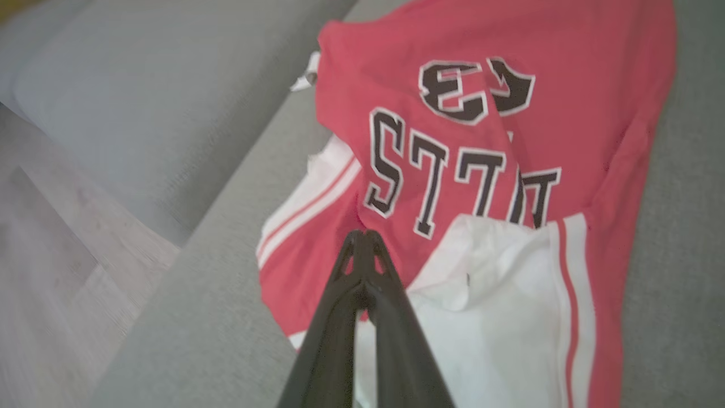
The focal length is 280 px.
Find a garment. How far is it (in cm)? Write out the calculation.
Pixel: (456, 115)
Opposite edges: (320, 153), (638, 206)
Span in the image = √((638 − 320)² + (206 − 153)²) = 322 px
Actual span ≈ 20.8 cm
Distance from the camera = focal length × actual span ÷ span in the image = 280 × 20.8 ÷ 322 = 18.1 cm
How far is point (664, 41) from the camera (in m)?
0.185
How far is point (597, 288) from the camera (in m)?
0.135
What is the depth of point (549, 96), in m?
0.196
